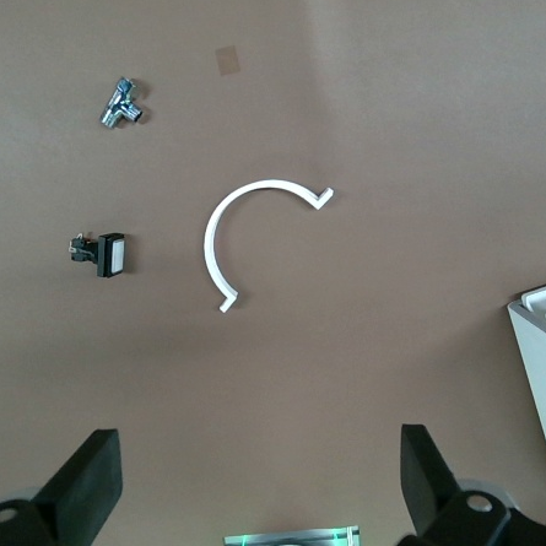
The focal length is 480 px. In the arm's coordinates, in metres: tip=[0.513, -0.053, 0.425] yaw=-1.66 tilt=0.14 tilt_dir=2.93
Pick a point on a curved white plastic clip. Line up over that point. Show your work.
Curved white plastic clip: at (318, 201)
Spot straight below the gripper: (290, 229)
Error right in the image ~ 0.034 m
Error up in the image ~ 0.034 m
Image right, in the arm's axes = (cos(yaw), sin(yaw)) = (cos(-1.66), sin(-1.66)) = (-0.089, -0.996)
Image up, in the arm's axes = (-sin(yaw), cos(yaw)) = (0.996, -0.089)
Move = error right * image right + error up * image up = 0.034 * (-0.089, -0.996) + 0.034 * (0.996, -0.089) = (0.031, -0.037) m
Goal = tip + move = (0.513, -0.053) + (0.031, -0.037) = (0.544, -0.090) m
Length of the move = sqrt(0.031**2 + (-0.037)**2) = 0.048 m
Already lined up (within 0.02 m)? 0.048 >= 0.02, so no
